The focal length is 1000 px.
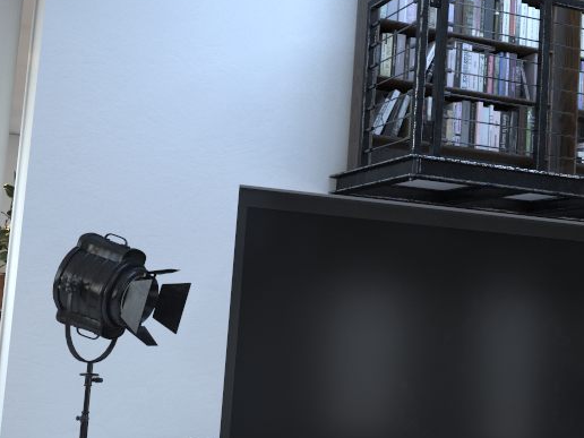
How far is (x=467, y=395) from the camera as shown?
5.40 meters

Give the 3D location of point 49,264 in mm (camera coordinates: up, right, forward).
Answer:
(-201, -1079, 4622)

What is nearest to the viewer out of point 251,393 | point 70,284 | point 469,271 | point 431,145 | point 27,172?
point 70,284

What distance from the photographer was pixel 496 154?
512 cm

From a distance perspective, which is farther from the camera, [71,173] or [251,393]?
[251,393]

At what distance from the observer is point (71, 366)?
4629 millimetres

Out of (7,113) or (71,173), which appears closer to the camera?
(71,173)

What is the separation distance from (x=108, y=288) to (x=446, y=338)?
2.15 metres

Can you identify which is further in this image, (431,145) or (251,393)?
(251,393)

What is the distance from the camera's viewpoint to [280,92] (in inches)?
198

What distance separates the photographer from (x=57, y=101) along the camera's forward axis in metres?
4.67

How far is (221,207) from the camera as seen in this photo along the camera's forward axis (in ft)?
16.1

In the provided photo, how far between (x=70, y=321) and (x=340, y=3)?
2.18 meters

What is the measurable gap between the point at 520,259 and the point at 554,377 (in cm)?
70

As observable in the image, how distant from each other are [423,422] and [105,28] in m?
2.57

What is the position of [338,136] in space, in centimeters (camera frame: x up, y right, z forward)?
(42, 24, 511)

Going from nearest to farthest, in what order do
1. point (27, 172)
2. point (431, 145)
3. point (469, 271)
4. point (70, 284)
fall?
1. point (70, 284)
2. point (431, 145)
3. point (27, 172)
4. point (469, 271)

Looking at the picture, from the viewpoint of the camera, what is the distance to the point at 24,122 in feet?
16.8

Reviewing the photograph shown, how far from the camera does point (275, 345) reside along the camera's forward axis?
5.06 metres

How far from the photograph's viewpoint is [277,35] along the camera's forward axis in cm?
504

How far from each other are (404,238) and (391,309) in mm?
387

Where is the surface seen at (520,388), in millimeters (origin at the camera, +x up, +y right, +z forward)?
(-945, 1267, 5507)

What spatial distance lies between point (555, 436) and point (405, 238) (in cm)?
144
